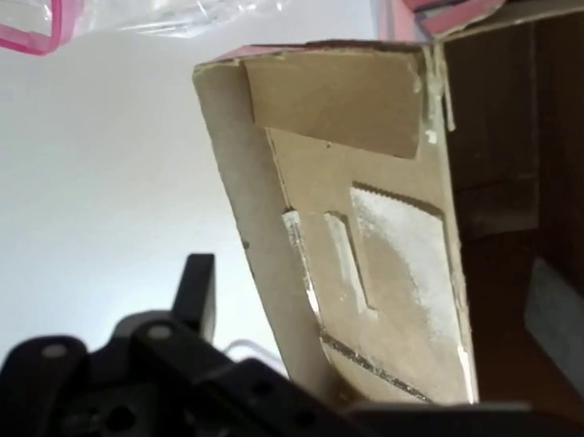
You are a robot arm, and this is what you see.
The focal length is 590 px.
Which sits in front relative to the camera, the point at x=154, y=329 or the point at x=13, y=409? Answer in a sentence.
In the depth comparison of the point at x=154, y=329 and the point at x=13, y=409, the closer one is the point at x=13, y=409.
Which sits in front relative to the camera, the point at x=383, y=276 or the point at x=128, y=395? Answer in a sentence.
In the depth comparison of the point at x=383, y=276 and the point at x=128, y=395, the closer one is the point at x=128, y=395.
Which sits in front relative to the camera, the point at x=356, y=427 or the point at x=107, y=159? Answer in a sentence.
In the depth comparison of the point at x=356, y=427 and the point at x=107, y=159, the closer one is the point at x=356, y=427.
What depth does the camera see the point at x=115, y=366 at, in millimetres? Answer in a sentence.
The camera sees the point at x=115, y=366 at a depth of 111 millimetres.
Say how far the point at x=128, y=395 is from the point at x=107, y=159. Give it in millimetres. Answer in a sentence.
The point at x=107, y=159 lies at a distance from the point at x=128, y=395 of about 351 millimetres.
